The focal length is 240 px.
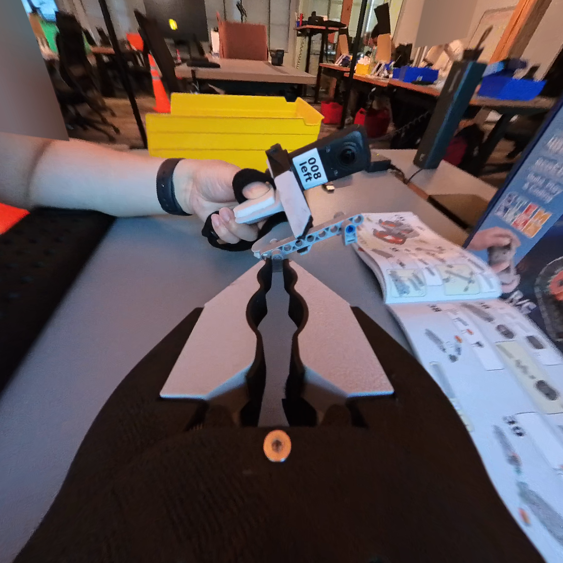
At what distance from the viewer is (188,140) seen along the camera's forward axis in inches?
15.26

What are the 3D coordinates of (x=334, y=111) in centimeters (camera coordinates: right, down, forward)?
(86.5, -276.2, 384.0)

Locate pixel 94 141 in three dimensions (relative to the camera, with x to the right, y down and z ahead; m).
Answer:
(-2.212, -1.657, 2.790)

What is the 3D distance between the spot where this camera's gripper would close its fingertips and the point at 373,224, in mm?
247

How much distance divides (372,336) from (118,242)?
0.32m

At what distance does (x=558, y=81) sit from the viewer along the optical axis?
4.19m

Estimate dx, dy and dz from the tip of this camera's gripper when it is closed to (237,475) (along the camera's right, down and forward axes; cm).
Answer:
(-0.7, 5.1, -10.7)

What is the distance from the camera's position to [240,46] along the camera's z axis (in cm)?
210.6

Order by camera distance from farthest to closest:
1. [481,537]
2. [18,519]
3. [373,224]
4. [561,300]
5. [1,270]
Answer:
[373,224] → [1,270] → [561,300] → [18,519] → [481,537]

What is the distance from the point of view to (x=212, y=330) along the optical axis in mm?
84

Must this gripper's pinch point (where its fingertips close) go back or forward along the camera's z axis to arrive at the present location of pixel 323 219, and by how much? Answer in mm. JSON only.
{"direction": "forward", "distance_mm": 203}

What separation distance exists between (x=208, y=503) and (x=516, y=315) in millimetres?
298

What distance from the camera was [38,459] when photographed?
5.56 inches

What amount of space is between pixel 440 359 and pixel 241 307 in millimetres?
181

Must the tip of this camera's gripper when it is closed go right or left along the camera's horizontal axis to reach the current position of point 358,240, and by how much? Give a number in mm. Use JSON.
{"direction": "right", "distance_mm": 103}

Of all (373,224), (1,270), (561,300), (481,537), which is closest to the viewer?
(481,537)

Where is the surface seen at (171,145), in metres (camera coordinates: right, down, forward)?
(-0.180, -0.225, 0.389)

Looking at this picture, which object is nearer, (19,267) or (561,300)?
(561,300)

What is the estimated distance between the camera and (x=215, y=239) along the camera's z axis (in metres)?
0.26

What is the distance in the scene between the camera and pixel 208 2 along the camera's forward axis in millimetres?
4995

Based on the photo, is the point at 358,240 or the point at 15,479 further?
the point at 358,240

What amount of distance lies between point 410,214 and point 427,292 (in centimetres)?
18.7

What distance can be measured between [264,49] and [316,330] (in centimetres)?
299.7

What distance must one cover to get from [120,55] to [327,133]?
2564mm

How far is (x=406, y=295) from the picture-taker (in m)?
0.24

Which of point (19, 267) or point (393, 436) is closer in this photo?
point (393, 436)

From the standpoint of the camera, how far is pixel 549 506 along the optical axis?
0.13 meters
